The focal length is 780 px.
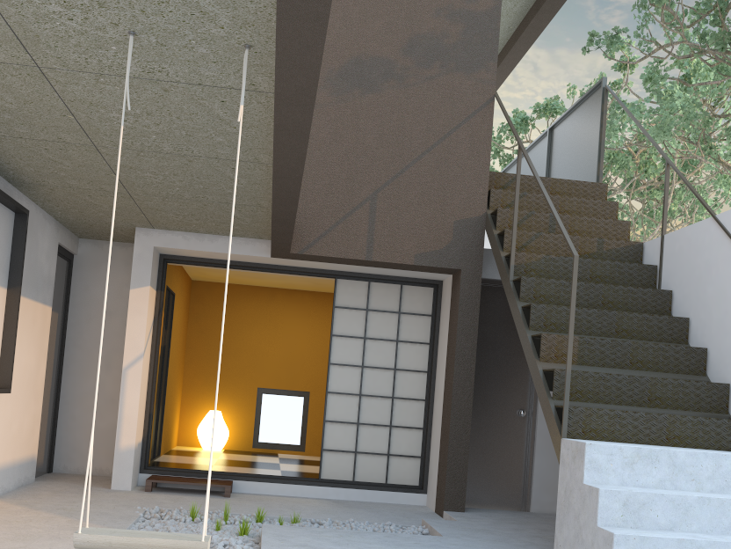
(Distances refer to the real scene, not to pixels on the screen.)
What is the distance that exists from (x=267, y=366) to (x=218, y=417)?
90 cm

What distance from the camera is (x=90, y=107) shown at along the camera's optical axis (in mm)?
3709

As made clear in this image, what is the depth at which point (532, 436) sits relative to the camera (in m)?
6.70

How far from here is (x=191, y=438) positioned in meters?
9.34

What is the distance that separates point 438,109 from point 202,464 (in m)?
3.96

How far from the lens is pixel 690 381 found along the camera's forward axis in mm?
4777

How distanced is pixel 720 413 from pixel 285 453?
19.1ft

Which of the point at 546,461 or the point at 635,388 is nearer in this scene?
the point at 635,388

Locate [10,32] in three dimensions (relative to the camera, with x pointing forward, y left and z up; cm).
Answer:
(297, 134, 90)

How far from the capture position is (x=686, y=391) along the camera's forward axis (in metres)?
4.77

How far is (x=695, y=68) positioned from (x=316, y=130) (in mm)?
6416

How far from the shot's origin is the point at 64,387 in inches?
276

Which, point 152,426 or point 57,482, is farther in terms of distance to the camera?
point 152,426

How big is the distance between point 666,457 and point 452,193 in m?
3.08

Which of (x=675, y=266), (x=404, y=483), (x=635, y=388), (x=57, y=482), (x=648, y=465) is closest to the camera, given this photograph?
(x=648, y=465)

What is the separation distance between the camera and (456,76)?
6702 mm

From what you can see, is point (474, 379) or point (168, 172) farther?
point (474, 379)

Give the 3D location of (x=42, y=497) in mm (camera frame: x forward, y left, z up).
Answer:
(5470, 2371, -1628)

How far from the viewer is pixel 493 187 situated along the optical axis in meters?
6.88

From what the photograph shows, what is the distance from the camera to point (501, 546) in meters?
4.79

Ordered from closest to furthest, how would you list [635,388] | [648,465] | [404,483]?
[648,465] → [635,388] → [404,483]

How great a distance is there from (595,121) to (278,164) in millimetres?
4542

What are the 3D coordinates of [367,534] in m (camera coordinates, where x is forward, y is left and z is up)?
(4.81, -0.02, -1.65)
